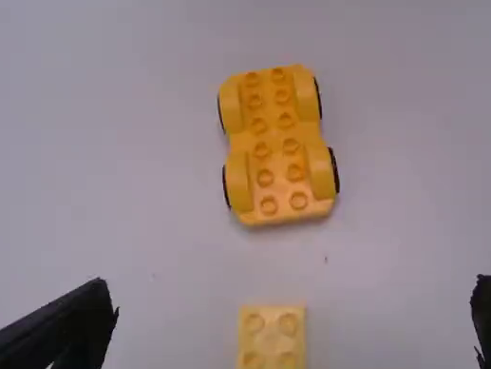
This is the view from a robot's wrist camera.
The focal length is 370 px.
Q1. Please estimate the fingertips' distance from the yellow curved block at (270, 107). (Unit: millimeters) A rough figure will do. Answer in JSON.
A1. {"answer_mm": 140}

